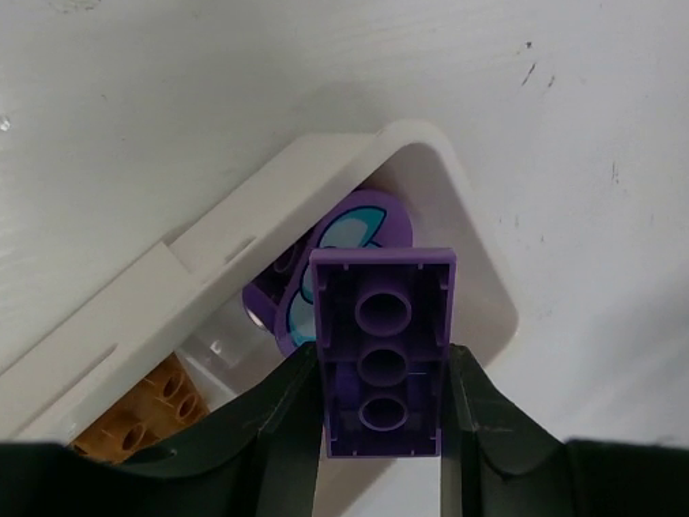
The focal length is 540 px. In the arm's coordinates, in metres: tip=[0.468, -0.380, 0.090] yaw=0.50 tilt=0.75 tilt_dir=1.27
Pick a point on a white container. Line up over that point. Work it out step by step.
White container: at (72, 393)
Going straight down, the gripper lands at: (373, 357)
Gap right in the image: about -0.072 m
Gap up in the image: about 0.006 m (measured parallel to the ground, though from here the point appears below the landing spot)
Image right, in the arm's axes = (cos(yaw), sin(yaw)) = (cos(0.50), sin(0.50)) = (0.878, 0.479)
Image up, in the arm's axes = (-sin(yaw), cos(yaw)) = (-0.479, 0.878)
Move = gap right * image right + gap up * image up = -0.072 * (0.878, 0.479) + 0.006 * (-0.479, 0.878) = (-0.066, -0.029) m
Goal = tip + move = (0.468, -0.380) + (-0.066, -0.029) = (0.402, -0.409) m
Length of the move = sqrt((-0.066)^2 + (-0.029)^2) = 0.072 m
Already lined up (within 0.02 m)? 0.072 >= 0.02, so no
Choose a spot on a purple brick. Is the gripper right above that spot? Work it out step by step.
Purple brick: at (384, 299)
Going straight down, the gripper lands at: (373, 357)
Gap right in the image: about -0.006 m (measured parallel to the ground, though from here the point appears right of the landing spot)
Gap up in the image: about 0.025 m
Image right, in the arm's axes = (cos(yaw), sin(yaw)) = (cos(0.50), sin(0.50)) = (0.878, 0.479)
Image up, in the arm's axes = (-sin(yaw), cos(yaw)) = (-0.479, 0.878)
Move = gap right * image right + gap up * image up = -0.006 * (0.878, 0.479) + 0.025 * (-0.479, 0.878) = (-0.017, 0.019) m
Goal = tip + move = (0.468, -0.380) + (-0.017, 0.019) = (0.451, -0.361) m
Length of the move = sqrt((-0.017)^2 + 0.019^2) = 0.025 m
Lined up (within 0.02 m)? 0.025 >= 0.02, so no
